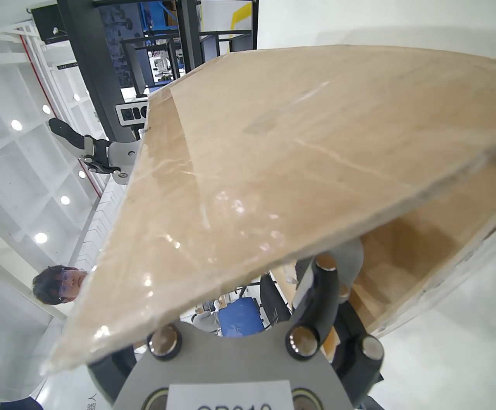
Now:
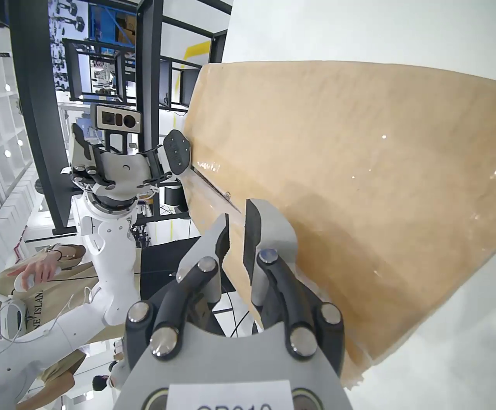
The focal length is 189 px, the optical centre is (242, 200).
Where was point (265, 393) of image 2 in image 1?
on the gripper
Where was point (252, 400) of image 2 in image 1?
on the gripper
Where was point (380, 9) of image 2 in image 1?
out of view
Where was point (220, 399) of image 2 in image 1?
on the gripper
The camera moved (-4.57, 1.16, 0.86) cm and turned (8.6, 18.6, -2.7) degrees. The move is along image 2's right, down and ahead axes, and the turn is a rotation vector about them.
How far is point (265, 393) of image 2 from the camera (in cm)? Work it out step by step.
Match in image 1: it moves with the camera, so can't triangulate
Estimated depth ≈ 4.4 cm
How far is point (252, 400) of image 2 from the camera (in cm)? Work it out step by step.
Match in image 1: it moves with the camera, so can't triangulate
Estimated depth ≈ 4.3 cm
